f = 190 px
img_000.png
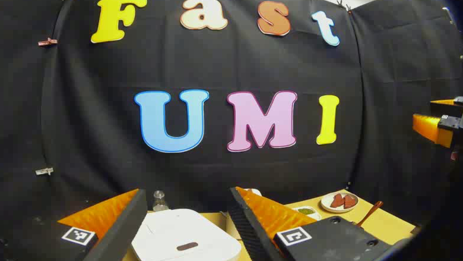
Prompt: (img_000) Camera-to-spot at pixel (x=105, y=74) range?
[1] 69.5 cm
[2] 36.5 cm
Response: [1] 69.5 cm

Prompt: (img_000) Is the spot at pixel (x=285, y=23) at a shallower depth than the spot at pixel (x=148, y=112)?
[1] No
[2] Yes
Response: [1] No

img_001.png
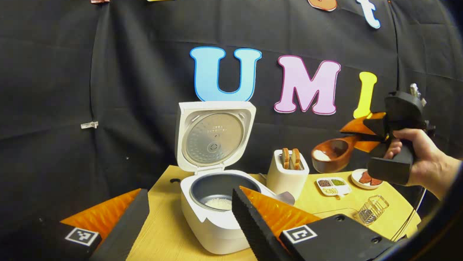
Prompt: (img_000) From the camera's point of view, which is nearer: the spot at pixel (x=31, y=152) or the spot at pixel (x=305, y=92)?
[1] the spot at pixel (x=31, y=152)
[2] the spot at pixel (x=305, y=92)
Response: [1] the spot at pixel (x=31, y=152)

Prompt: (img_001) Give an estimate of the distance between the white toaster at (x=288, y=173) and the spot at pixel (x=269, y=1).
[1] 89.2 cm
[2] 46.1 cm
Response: [1] 89.2 cm

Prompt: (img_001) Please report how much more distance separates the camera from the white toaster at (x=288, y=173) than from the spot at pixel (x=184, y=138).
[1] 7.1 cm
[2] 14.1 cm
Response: [2] 14.1 cm

